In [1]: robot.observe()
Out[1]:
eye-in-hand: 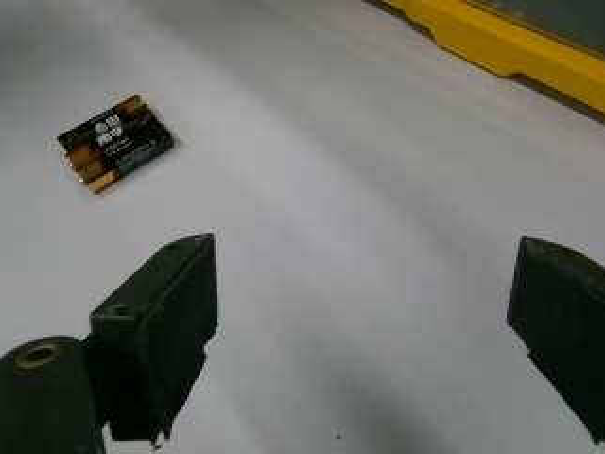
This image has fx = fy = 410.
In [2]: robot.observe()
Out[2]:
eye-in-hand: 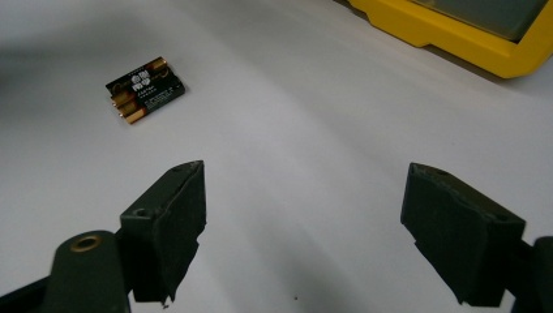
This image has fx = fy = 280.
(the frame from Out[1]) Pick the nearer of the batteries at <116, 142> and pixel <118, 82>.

The batteries at <116, 142> is closer.

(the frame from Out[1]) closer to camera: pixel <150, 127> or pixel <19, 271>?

Closer: pixel <19, 271>

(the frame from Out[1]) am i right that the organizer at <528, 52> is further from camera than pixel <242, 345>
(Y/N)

Y

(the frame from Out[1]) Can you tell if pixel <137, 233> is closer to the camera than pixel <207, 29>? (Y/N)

Y

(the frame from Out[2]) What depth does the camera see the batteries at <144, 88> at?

21.6 centimetres from the camera.

